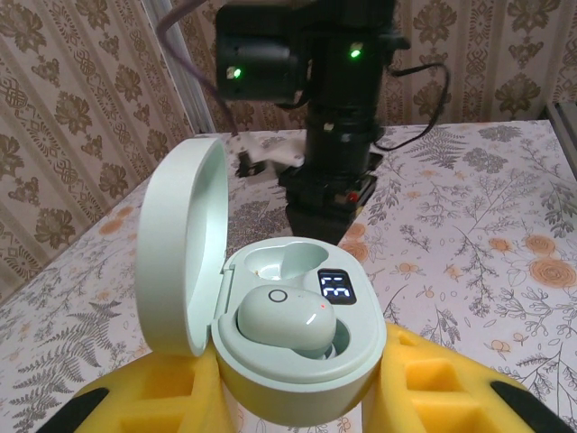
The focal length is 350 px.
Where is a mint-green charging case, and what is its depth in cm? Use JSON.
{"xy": [297, 347], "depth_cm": 7.0}
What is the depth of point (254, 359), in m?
0.067
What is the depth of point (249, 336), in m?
0.071
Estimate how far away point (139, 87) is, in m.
0.721
